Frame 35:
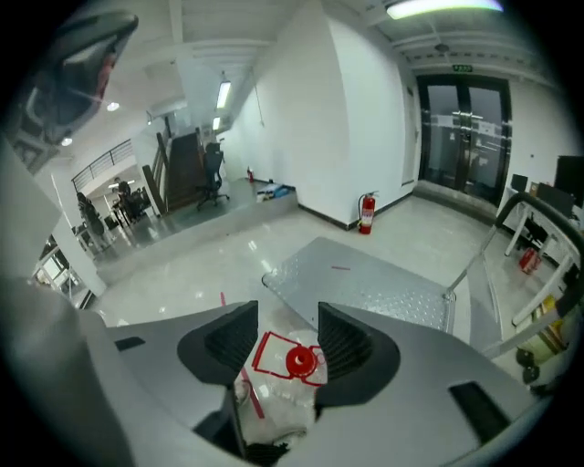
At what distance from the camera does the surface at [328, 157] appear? It's roughly 129 centimeters from the lens.
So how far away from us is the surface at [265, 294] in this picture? It's roughly 96 centimeters from the lens.
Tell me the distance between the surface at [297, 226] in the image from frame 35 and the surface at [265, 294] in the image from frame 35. 100 centimeters
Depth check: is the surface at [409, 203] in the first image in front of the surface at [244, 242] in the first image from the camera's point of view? no
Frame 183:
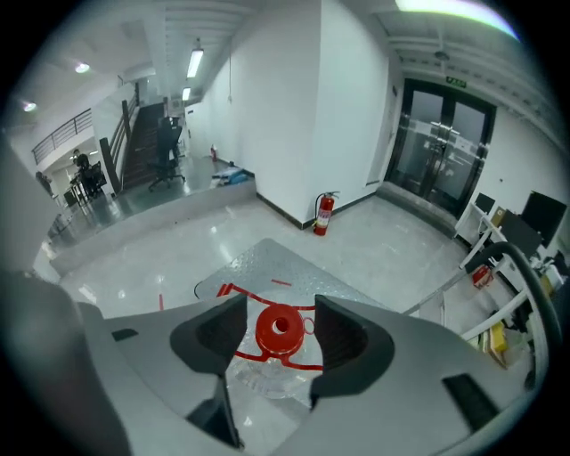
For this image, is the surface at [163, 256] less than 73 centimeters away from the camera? no
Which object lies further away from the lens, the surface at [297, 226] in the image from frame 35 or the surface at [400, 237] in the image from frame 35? The surface at [297, 226] in the image from frame 35 is more distant.
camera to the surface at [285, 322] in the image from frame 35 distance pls About 77 centimeters.
